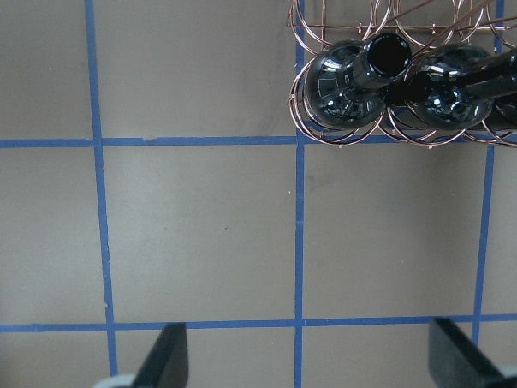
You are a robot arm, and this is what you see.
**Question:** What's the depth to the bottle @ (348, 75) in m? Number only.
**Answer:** 0.282

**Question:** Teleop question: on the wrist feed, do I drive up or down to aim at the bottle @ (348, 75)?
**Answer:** up

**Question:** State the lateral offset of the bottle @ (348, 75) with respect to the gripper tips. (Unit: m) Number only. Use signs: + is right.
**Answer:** +0.040

